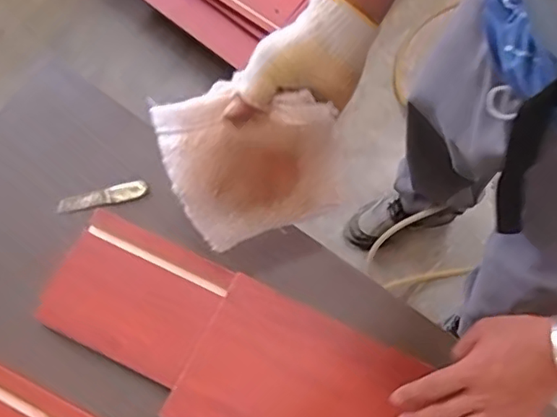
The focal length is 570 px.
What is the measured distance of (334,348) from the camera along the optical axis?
560mm

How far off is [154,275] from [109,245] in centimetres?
6.3

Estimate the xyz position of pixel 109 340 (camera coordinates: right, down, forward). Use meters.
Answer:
(-0.174, 0.141, 0.610)

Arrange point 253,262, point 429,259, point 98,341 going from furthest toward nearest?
point 429,259 → point 253,262 → point 98,341

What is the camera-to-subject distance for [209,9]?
4.859 ft

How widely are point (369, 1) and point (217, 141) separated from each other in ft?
0.57

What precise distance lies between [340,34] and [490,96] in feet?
0.61

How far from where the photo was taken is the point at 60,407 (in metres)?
0.61

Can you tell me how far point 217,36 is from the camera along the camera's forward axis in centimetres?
148.4

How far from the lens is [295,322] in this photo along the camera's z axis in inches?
22.82

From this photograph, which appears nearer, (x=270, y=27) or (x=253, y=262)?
(x=253, y=262)

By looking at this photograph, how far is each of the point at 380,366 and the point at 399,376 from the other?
0.069 feet

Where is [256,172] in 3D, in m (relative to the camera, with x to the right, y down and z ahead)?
(-0.017, -0.030, 0.542)

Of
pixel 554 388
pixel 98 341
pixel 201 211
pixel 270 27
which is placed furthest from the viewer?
pixel 270 27

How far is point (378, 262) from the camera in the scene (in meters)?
1.19

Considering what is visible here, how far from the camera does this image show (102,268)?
0.64 meters

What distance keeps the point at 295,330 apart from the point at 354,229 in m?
0.74

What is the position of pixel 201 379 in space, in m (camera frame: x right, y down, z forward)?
(-0.075, 0.174, 0.573)

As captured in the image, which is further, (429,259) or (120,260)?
(429,259)

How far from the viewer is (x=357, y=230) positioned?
1.28 metres

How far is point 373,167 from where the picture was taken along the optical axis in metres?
1.31

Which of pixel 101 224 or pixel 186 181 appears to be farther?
pixel 101 224

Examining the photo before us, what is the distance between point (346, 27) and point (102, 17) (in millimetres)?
1181
